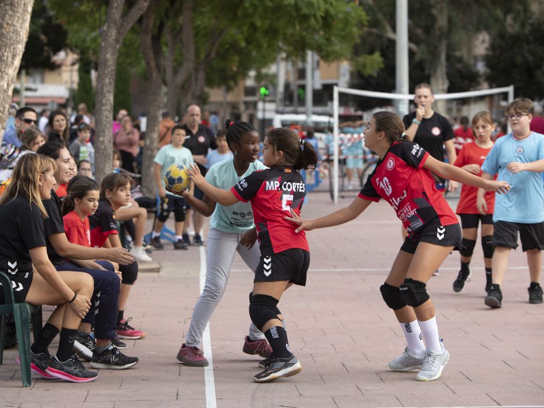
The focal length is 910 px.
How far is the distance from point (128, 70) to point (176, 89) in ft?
103

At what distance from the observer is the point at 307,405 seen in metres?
5.29

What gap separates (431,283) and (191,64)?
11.5 metres

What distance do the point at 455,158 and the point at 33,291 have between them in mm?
5614

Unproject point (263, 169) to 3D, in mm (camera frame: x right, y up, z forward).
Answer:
(-55, 237, 6223)

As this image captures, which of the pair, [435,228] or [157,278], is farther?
[157,278]

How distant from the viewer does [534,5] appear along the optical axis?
4408 cm

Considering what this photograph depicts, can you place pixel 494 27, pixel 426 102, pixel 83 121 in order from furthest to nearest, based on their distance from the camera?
1. pixel 494 27
2. pixel 83 121
3. pixel 426 102

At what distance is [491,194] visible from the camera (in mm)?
9285

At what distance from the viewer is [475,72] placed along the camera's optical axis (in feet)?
191

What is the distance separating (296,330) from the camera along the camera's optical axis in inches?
293

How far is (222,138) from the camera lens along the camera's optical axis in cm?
1330

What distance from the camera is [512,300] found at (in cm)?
868

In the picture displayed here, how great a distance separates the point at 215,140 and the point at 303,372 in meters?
8.00

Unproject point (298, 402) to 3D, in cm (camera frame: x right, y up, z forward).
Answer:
(16, -117, 538)

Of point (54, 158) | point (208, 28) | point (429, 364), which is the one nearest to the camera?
point (429, 364)

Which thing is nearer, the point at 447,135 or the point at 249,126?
the point at 249,126

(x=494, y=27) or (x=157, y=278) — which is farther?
(x=494, y=27)

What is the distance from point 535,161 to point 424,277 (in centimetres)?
277

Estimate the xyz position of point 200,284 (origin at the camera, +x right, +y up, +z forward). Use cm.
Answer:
(-76, -86, 977)

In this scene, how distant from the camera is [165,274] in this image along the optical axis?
1046cm

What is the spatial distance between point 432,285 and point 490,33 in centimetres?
3537

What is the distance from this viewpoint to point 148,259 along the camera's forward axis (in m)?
11.1
